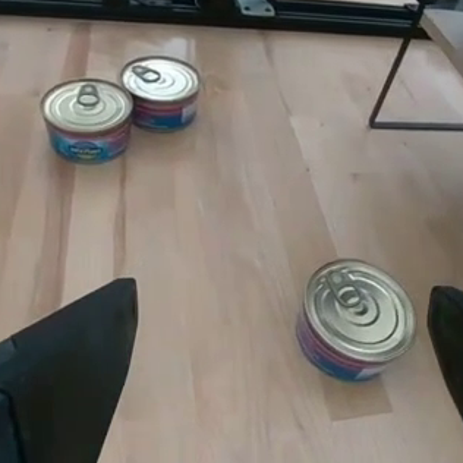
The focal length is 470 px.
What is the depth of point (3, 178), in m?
0.438
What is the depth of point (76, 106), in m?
0.456
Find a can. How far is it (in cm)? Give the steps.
Position in the image: (356, 312)
Endpoints: (338, 376), (374, 267)
Apparent size = √((374 − 338)² + (376 − 267)²) = 115 px
Actual size ≈ 8.9 cm
Distance from the camera = focal length × actual size / apparent size = 470 × 8.9 / 115 = 36.4 cm
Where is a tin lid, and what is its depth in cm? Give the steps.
Position in the image: (87, 104)
Endpoints: (41, 106), (131, 106)
Apparent size = 131 − 41 = 90 px
Actual size ≈ 8.3 cm
Distance from the camera = focal length × actual size / apparent size = 470 × 8.3 / 90 = 43.3 cm
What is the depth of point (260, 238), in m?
0.433
